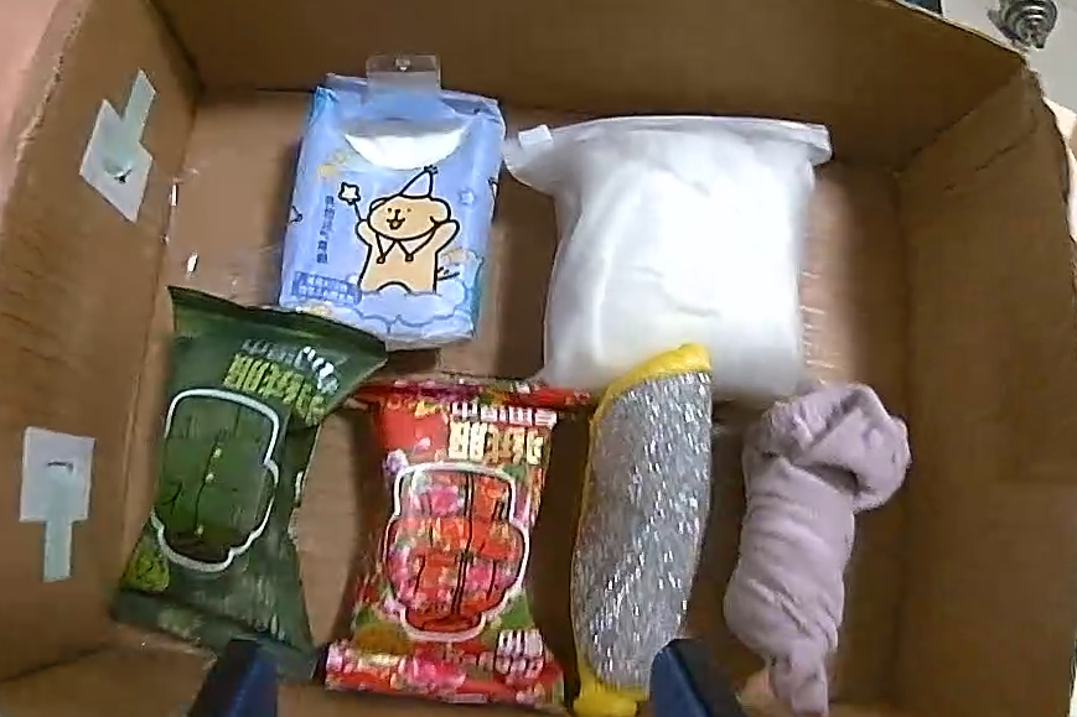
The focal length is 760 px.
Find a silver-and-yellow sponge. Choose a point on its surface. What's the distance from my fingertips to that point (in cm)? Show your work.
Where the fingertips would meet: pixel (459, 650), depth ≈ 13.1 cm
Silver-and-yellow sponge: pixel (642, 528), depth ≈ 22.7 cm
Ahead = object depth − fingertip depth = 22.7 − 13.1 = 9.6 cm
Right of the fingertips ≈ 5.6 cm
Down from the fingertips ≈ -1.2 cm
Straight-line distance = √(ahead² + right² + down²) = √(9.6² + 5.6² + (-1.2)²) = 11.2 cm
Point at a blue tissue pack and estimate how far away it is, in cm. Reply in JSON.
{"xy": [387, 219], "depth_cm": 25.9}
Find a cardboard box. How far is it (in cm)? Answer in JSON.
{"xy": [988, 404], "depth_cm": 23.2}
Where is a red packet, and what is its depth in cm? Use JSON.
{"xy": [455, 541], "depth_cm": 24.5}
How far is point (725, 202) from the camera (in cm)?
23.4
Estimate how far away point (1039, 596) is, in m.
0.194
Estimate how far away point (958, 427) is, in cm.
24.9
